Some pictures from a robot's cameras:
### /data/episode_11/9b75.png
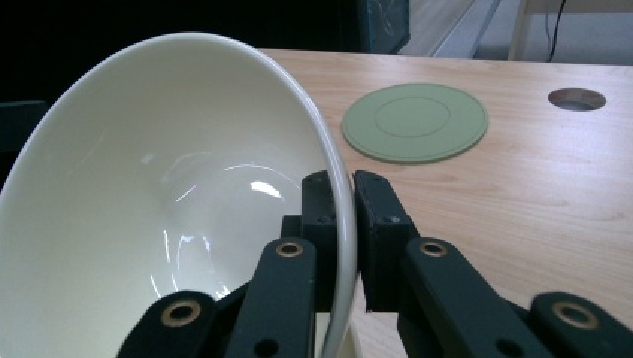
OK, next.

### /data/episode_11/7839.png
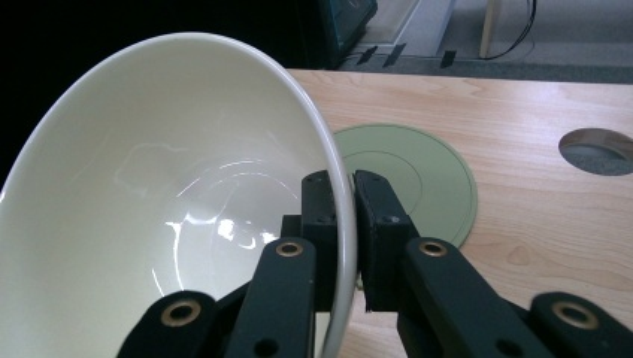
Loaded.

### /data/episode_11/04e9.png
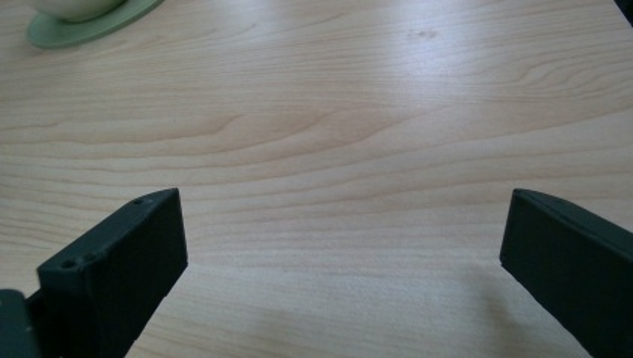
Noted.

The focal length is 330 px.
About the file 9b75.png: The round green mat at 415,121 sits 14.4 in from the camera.
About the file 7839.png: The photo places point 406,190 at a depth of 9.8 in.
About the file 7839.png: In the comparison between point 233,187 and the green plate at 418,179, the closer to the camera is point 233,187.
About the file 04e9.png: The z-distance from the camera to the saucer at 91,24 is 11.5 in.
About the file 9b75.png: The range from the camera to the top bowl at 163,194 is 7.0 in.
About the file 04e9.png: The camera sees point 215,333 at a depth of 4.6 in.
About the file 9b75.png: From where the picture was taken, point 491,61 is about 17.3 in away.
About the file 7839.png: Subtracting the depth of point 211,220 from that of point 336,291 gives -4.1 in.
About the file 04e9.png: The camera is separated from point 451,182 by 5.2 in.
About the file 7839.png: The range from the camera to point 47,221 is 6.0 in.
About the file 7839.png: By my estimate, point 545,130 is 10.3 in from the camera.
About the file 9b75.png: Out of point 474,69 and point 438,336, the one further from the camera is point 474,69.
